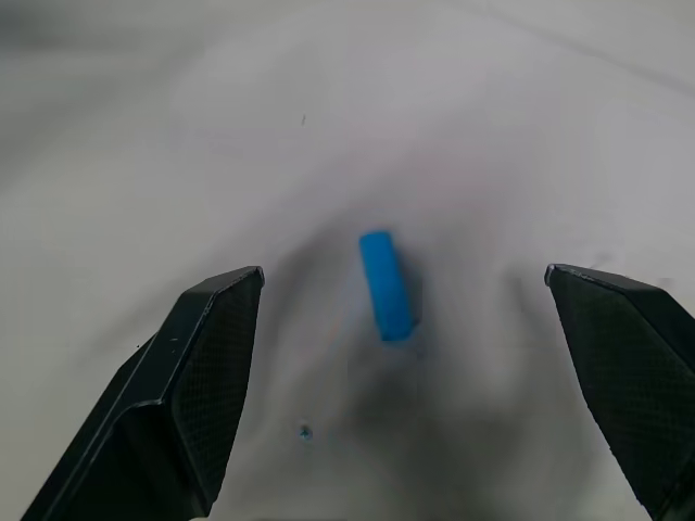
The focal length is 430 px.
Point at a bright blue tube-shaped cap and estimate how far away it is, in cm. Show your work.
Location: (389, 301)
Edges: (370, 289), (404, 282)
Size in pixels = √((404 - 370)² + (289 - 282)²) = 35 px
Real size ≈ 1.1 cm
Distance from the camera = focal length × real size / size in pixels = 430 × 1.1 / 35 = 13.5 cm
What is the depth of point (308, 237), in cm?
14.1
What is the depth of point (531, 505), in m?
0.092
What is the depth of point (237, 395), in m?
0.082
